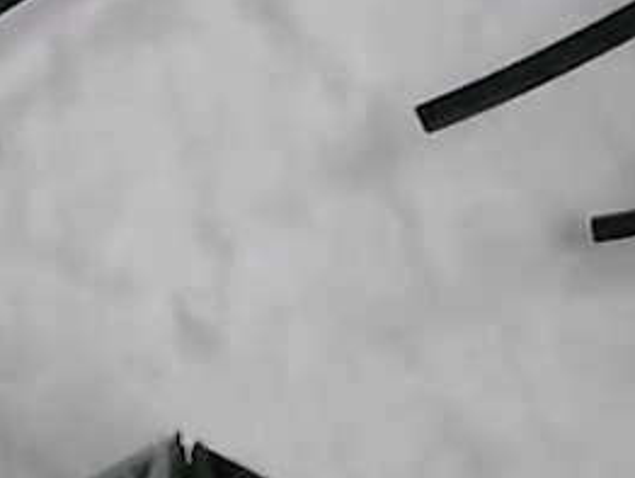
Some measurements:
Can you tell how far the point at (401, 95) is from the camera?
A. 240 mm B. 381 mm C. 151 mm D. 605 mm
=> C
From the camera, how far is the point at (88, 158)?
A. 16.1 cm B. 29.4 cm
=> A
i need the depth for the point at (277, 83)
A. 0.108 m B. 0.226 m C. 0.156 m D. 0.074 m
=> C
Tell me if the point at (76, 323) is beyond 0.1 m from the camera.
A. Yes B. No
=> A
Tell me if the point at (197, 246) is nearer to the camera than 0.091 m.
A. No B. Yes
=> A
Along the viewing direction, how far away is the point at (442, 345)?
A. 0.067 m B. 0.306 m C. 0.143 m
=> C
